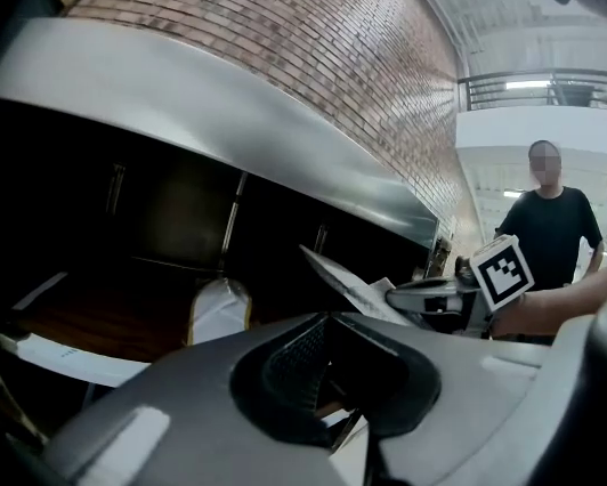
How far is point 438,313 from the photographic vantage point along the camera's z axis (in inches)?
6.79

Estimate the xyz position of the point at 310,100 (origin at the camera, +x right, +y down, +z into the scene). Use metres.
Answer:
(0.017, -0.601, 0.597)

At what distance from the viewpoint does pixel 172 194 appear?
0.423 metres

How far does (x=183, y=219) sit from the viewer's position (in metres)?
0.450

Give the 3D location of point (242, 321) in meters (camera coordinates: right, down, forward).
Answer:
(-0.099, 0.126, 0.262)

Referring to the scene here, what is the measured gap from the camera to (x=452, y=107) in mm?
1339

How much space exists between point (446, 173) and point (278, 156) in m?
2.124

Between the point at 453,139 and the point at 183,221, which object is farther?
the point at 453,139

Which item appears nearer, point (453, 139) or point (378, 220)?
point (378, 220)

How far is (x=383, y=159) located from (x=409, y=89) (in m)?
0.751

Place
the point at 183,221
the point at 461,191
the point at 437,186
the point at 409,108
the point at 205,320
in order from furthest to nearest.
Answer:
the point at 461,191 → the point at 437,186 → the point at 409,108 → the point at 183,221 → the point at 205,320

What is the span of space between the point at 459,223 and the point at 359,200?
279.4cm

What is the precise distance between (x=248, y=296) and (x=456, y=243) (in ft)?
9.565

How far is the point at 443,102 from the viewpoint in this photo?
46.89 inches

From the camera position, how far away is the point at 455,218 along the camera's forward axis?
5.840 feet

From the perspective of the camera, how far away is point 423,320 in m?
0.199

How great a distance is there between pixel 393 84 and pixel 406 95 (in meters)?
0.183

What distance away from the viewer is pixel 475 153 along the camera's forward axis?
1.360 meters

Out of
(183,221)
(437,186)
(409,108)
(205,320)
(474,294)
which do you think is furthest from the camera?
(437,186)

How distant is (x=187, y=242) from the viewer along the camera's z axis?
1.526ft

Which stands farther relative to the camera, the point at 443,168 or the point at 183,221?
the point at 443,168

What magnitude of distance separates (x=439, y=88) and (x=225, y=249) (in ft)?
8.279

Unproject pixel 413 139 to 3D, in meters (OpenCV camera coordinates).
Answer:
(0.804, -0.770, 0.994)
